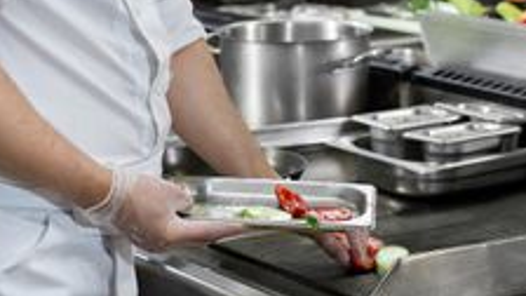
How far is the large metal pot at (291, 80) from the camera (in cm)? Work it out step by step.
Endpoints: (220, 71), (367, 71)
Real size ≈ 27.9 cm
Apparent size = 367 - 220 = 147 px
Focal length ≈ 1630 px
Depth = focal length × real size / apparent size = 1630 × 27.9 / 147 = 309.4 cm
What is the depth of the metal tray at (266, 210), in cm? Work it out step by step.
Endpoints: (192, 200), (376, 208)
Real size ≈ 25.4 cm
Apparent size = √((376 - 192)² + (208 - 200)²) = 184 px
Depth = focal length × real size / apparent size = 1630 × 25.4 / 184 = 225.0 cm
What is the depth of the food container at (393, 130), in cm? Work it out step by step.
Endpoints: (358, 137), (464, 118)
Real size ≈ 18.6 cm
Apparent size = √((464 - 358)² + (137 - 118)²) = 108 px
Depth = focal length × real size / apparent size = 1630 × 18.6 / 108 = 280.7 cm
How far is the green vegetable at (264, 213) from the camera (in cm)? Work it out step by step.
Endpoints: (238, 214), (289, 215)
Real size ≈ 6.5 cm
Apparent size = √((289 - 238)² + (215 - 214)²) = 51 px
Depth = focal length × real size / apparent size = 1630 × 6.5 / 51 = 207.7 cm
